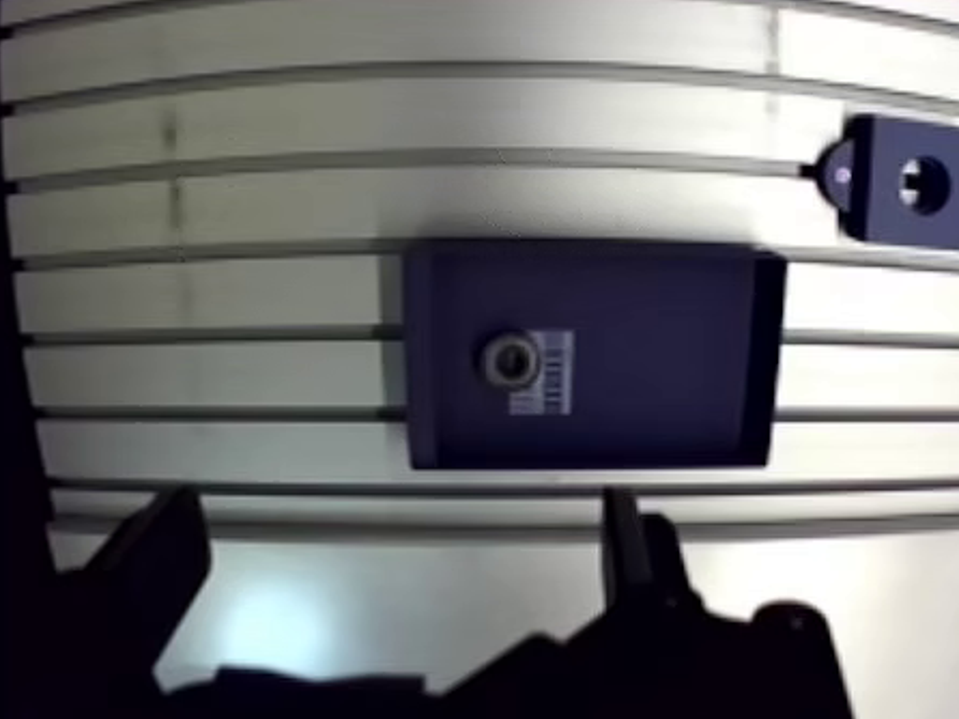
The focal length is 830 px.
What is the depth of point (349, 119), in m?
0.43
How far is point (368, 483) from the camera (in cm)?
50.2
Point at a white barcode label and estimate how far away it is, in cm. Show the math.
Location: (547, 399)
Edge pixels: (541, 330), (541, 414)
Size in pixels = 414 - 330 = 84 px
True size: about 4.9 cm
Depth = focal length * true size / size in pixels = 830 * 4.9 / 84 = 48.4 cm
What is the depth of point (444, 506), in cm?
50.8
